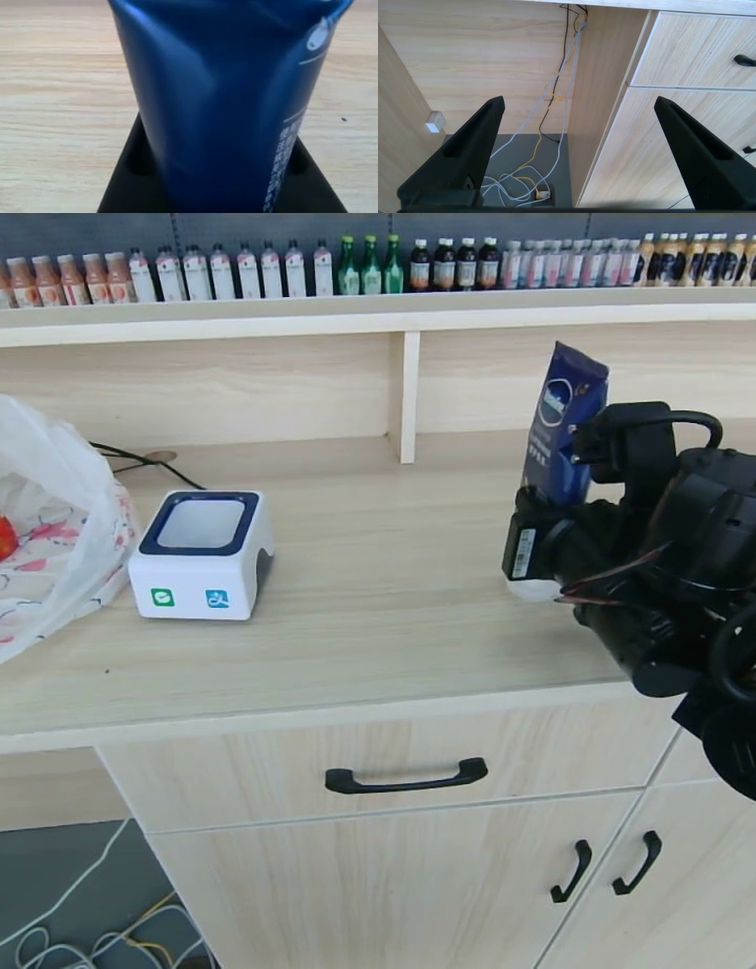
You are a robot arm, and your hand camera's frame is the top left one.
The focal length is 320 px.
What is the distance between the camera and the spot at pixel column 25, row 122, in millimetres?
217 millimetres
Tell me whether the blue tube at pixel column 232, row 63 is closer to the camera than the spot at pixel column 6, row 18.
yes
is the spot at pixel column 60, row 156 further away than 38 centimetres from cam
no
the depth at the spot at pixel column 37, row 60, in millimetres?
267 millimetres
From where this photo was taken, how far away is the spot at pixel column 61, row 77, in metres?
0.251 metres
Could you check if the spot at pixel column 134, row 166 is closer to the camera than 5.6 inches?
yes
